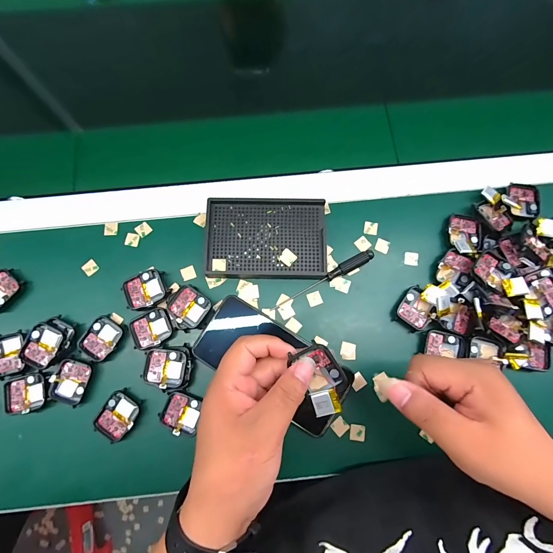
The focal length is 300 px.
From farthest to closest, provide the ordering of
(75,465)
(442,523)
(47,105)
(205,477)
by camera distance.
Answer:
(47,105) → (75,465) → (442,523) → (205,477)

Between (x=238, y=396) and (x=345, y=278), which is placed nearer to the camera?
(x=238, y=396)

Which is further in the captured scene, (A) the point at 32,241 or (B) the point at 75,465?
(A) the point at 32,241

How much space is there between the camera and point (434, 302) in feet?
1.076

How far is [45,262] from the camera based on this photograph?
362 mm

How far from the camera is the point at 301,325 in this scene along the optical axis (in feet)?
1.126

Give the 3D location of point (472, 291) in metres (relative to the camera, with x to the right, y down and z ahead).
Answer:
(0.215, 0.017, 0.334)

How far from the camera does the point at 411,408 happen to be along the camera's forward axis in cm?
21.2

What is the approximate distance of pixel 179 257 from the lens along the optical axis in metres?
0.363

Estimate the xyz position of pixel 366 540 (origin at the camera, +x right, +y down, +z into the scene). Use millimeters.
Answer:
(66, 193, 223)

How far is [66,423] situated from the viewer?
1.047 ft

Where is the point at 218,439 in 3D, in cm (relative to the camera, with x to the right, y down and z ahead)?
(-4.0, 11.4, 21.3)

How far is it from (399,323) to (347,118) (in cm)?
30.1

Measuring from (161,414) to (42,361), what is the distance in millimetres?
136

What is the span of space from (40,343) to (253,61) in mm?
867

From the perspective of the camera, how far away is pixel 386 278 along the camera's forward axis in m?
0.357

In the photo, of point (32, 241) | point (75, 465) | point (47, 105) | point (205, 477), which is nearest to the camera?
point (205, 477)

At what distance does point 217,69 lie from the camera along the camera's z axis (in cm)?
86.3

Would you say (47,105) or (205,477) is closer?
(205,477)

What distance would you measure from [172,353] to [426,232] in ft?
1.062

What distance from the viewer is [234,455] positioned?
0.206 metres

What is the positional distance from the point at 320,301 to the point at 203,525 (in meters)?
0.223

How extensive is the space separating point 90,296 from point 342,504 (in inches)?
13.21
